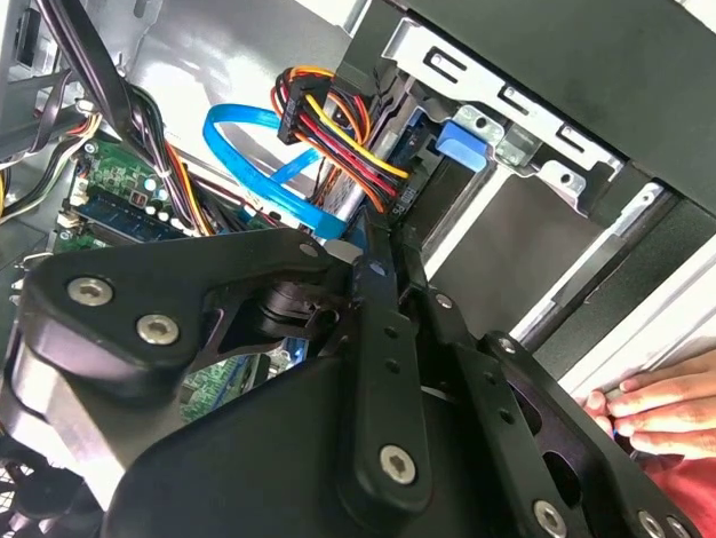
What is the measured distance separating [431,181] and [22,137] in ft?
0.669

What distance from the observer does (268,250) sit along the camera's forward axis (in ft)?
0.348

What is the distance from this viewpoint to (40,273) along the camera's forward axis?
70mm

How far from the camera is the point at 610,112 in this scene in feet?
0.423

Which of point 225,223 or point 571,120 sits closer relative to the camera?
point 571,120

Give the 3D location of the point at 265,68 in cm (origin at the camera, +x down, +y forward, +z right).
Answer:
(-12.7, 28.3, -5.8)

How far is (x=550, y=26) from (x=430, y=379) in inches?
3.81

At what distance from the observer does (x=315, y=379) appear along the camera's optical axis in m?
0.083

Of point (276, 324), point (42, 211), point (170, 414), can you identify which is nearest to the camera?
point (170, 414)

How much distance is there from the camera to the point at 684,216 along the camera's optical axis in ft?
0.473

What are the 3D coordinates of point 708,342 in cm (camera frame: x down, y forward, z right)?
(6.4, 39.3, 30.4)

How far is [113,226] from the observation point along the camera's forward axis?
0.954ft

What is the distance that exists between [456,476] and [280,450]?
32 mm

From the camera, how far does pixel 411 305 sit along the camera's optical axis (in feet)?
0.438

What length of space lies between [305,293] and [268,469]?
0.170 feet

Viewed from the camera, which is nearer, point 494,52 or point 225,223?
point 494,52

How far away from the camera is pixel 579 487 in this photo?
0.094 metres

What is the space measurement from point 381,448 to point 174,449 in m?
0.029

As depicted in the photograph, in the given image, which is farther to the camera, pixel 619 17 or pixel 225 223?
pixel 225 223

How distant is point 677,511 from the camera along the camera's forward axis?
0.088 meters

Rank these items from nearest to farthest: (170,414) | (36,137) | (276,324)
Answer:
(170,414), (276,324), (36,137)

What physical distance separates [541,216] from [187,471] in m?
0.204

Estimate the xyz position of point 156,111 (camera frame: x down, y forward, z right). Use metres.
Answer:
(-0.082, 0.232, -0.105)
